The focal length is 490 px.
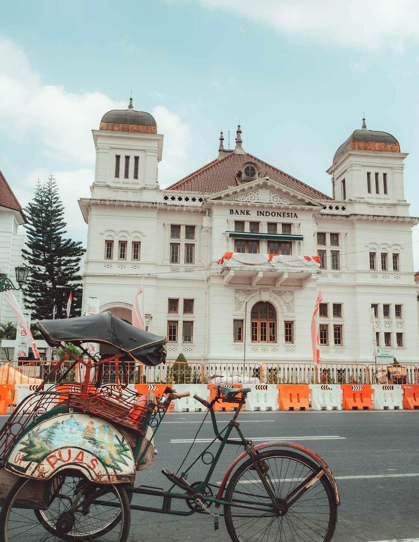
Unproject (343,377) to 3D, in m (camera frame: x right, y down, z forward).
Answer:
(7.70, 6.13, 27.71)

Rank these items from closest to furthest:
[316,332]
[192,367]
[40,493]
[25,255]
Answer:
1. [40,493]
2. [192,367]
3. [316,332]
4. [25,255]

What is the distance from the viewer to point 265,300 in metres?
33.3

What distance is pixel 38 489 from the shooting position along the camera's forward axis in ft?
12.0

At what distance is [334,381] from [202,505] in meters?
25.2

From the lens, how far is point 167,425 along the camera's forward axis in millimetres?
12522

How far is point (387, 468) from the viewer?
7.28m

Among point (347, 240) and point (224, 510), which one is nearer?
point (224, 510)

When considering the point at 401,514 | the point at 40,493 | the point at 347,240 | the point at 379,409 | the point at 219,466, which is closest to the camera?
the point at 40,493

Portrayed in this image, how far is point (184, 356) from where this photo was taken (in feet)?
102

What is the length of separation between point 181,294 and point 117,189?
28.2 feet

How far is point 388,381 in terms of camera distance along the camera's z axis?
27.2 m

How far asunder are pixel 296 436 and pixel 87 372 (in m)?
7.33

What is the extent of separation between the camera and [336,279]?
36.3 meters

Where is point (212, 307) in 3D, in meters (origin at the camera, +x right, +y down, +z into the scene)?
(0.20, 2.45, 32.54)

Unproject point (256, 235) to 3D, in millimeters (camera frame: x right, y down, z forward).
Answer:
(3202, -2382, 33250)

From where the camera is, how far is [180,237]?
3537 centimetres

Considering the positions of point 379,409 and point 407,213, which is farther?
point 407,213

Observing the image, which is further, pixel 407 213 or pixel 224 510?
pixel 407 213

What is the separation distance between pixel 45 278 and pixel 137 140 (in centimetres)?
1707

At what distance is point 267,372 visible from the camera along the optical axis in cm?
2373

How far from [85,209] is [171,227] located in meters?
6.31

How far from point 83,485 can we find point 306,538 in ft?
6.55
